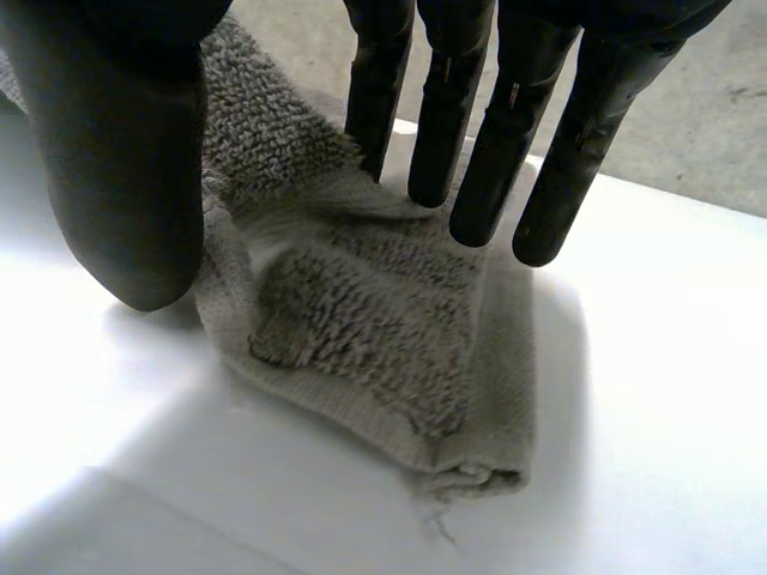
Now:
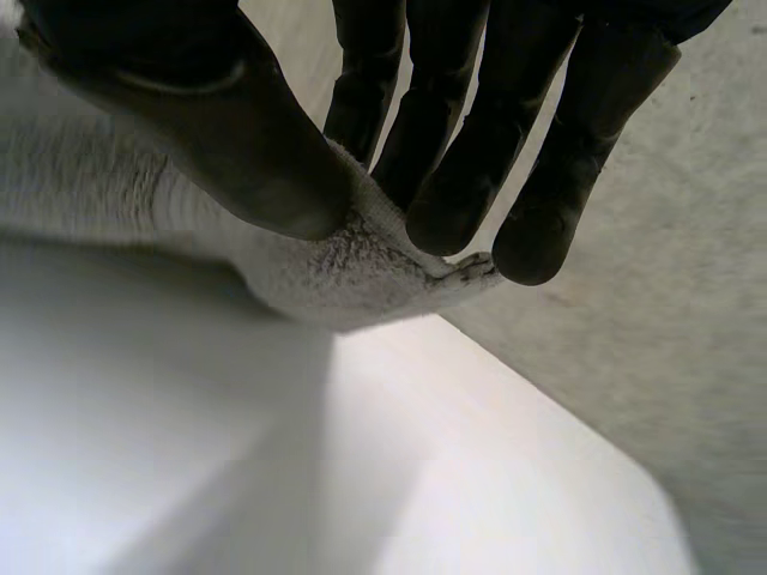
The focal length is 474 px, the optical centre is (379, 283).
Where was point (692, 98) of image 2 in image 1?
out of view
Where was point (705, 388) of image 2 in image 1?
out of view
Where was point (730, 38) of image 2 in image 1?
out of view
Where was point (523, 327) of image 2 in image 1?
[701, 145]
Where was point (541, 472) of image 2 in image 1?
out of view
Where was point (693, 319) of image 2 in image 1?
out of view
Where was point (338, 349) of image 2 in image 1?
hidden
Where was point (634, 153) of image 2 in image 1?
out of view
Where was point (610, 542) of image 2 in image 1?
out of view
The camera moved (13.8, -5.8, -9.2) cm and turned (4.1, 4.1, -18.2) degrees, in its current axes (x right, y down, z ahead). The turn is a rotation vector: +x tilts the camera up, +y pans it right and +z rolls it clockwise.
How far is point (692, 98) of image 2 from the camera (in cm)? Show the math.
Match in image 1: out of view, so can't triangulate
Depth by eye ≈ 49.9 cm
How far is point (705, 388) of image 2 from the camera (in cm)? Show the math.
Match in image 1: out of view, so can't triangulate
Depth by eye ≈ 54.5 cm
